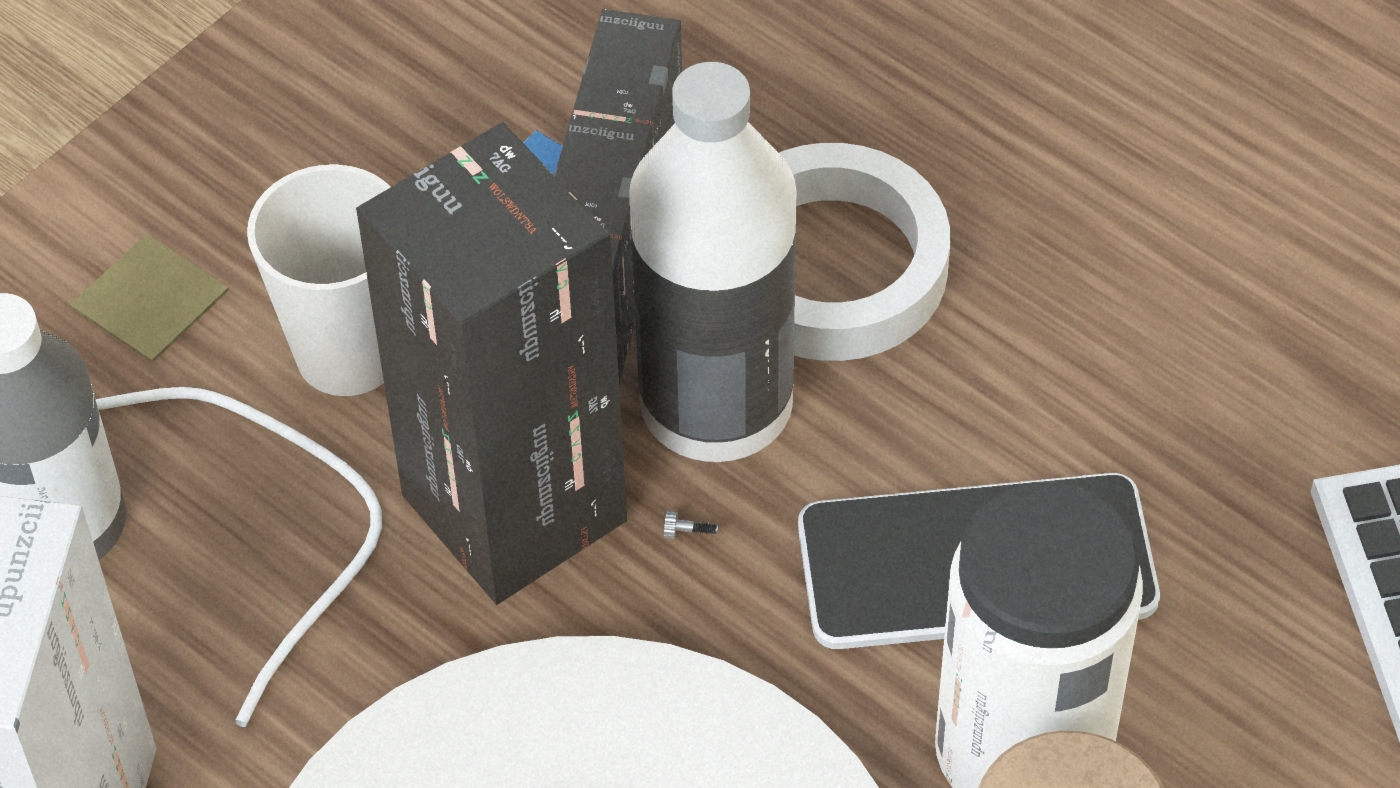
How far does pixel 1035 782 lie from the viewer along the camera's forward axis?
1.220 meters

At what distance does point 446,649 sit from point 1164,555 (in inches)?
12.04

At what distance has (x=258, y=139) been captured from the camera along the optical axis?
154.1 centimetres

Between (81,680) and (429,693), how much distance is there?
16.7cm

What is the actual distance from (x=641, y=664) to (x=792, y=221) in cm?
19.1

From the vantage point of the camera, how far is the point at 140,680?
1376 mm

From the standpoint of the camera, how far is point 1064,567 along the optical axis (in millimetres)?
1224

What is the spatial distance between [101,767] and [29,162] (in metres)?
1.357

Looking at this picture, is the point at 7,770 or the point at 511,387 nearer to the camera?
the point at 7,770

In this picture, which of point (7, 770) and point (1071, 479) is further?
point (1071, 479)

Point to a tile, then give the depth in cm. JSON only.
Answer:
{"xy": [149, 298], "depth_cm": 148.6}

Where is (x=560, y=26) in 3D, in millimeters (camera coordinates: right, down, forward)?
(-66, -175, 1578)

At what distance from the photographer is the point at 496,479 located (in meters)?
1.322

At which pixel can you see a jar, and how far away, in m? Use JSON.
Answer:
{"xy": [1035, 624], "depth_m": 1.210}

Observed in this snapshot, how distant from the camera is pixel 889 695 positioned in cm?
136.7

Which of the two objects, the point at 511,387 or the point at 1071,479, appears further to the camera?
the point at 1071,479

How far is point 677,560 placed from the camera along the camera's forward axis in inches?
55.35

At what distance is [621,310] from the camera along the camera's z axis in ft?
4.694

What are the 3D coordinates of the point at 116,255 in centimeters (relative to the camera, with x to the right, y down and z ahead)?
(-26.5, -6.3, 150.3)
